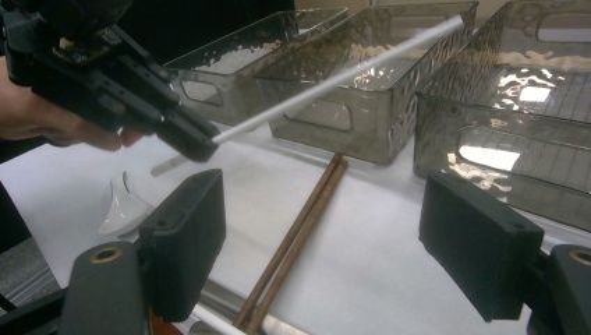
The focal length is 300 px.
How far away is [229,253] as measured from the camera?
0.24 m

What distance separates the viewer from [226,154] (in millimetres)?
353

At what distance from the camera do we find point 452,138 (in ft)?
0.70

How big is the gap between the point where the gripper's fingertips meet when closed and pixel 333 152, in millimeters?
205

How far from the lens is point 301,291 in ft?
0.66

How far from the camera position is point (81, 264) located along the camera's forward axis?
0.197 ft

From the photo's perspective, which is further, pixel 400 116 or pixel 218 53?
pixel 218 53

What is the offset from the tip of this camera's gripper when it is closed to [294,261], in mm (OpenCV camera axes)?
(-9, 59, 101)

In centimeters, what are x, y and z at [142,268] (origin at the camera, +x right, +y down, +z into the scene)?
(-3.3, 2.2, 6.6)

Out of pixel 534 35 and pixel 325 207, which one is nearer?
pixel 325 207

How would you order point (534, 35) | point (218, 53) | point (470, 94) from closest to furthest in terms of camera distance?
point (470, 94)
point (534, 35)
point (218, 53)

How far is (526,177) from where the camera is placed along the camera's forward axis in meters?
0.20

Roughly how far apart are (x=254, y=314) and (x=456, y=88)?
0.856 feet

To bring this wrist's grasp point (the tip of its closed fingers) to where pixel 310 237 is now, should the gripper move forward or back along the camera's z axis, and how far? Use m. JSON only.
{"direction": "forward", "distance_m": 0.123}

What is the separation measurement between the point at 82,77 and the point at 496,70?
1.450ft

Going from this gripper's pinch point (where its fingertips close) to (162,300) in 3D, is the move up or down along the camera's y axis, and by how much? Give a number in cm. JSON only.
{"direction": "down", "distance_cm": 2.5}

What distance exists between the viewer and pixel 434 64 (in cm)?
29.6

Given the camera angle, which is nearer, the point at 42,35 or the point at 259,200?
the point at 42,35

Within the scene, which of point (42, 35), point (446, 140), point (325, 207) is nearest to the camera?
point (42, 35)

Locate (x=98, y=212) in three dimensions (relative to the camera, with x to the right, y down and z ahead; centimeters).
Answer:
(-20.5, 4.7, 31.4)

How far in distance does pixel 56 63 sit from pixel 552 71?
48.4 cm

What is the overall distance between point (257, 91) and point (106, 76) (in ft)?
0.60

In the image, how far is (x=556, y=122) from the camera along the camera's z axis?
0.17m

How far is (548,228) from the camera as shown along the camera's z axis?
201 millimetres

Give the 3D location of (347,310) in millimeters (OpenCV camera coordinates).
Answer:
(32, 88, 186)

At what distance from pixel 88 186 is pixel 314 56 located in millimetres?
321

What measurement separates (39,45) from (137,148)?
245 millimetres
